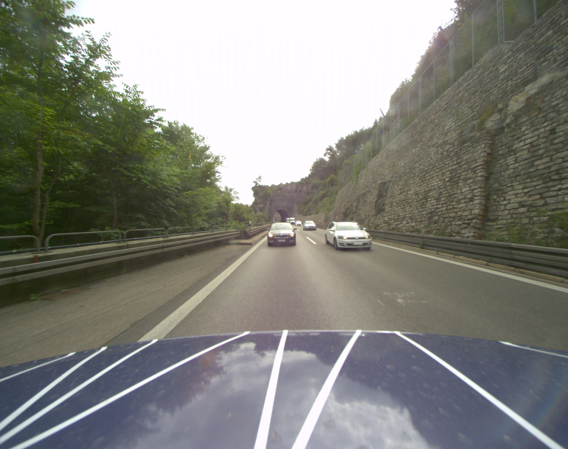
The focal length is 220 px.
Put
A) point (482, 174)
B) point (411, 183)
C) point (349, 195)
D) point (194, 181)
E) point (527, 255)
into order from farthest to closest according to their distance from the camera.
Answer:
point (349, 195) → point (194, 181) → point (411, 183) → point (482, 174) → point (527, 255)

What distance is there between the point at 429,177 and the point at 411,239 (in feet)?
11.3

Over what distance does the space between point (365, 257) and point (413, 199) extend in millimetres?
5947

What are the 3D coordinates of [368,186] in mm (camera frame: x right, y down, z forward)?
(8842, -4019, 22691)

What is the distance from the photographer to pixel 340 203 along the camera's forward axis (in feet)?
109

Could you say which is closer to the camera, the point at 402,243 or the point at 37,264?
the point at 37,264

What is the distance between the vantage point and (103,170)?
11.0 metres

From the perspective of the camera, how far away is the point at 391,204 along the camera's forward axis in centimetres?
1521

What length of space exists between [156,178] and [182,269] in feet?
21.9

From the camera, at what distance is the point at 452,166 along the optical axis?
9.93 metres

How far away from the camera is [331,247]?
41.6 feet

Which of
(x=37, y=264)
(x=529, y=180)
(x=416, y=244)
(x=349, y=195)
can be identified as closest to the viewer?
(x=37, y=264)

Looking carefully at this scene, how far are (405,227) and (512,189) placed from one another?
18.8 feet

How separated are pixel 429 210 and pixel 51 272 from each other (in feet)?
45.8

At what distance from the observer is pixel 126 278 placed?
22.0 ft

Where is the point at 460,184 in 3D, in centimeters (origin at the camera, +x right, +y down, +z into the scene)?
(758, -169, 924)

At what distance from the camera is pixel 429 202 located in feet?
36.4

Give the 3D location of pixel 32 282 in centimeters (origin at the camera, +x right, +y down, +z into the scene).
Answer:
(-504, 115, 439)

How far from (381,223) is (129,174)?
1582 centimetres

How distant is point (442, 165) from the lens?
10.7 m

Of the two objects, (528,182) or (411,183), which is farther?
(411,183)

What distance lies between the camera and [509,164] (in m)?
7.59

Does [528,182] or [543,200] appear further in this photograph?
[528,182]
